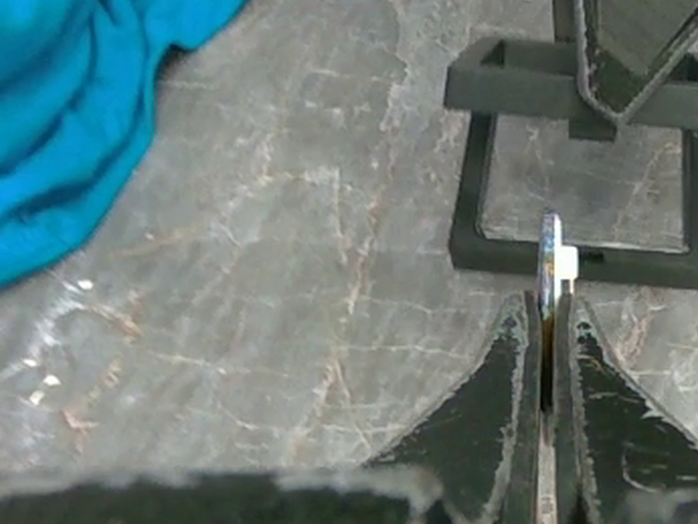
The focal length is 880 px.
[INFO] camera range to pixel (19,128) (centimetres): 30
[INFO] camera range to pixel (444,152) (centimetres): 29
[INFO] camera range to pixel (306,35) (centimetres): 33
